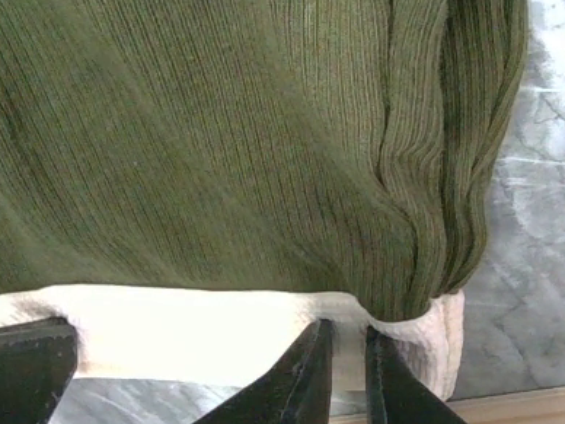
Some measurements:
**Tell me which of point (181, 86) and point (197, 319) sits nearer to the lens.
a. point (197, 319)
b. point (181, 86)**
b. point (181, 86)

**Report the depth value at point (325, 105).
a. 18 cm
b. 11 cm
c. 4 cm
d. 6 cm**
b. 11 cm

**In this picture, how far from the camera is point (123, 48)?
a. 6 cm
b. 3 cm
c. 12 cm**
c. 12 cm

**Find out if point (514, 375) is farther than 10 cm from the camera
a. Yes
b. No**
a. Yes

**What is the distance between the camera and point (283, 373)?
a. 11 cm
b. 15 cm**
a. 11 cm

**is point (303, 56) closer than 20 cm to the camera
a. No
b. Yes**
b. Yes

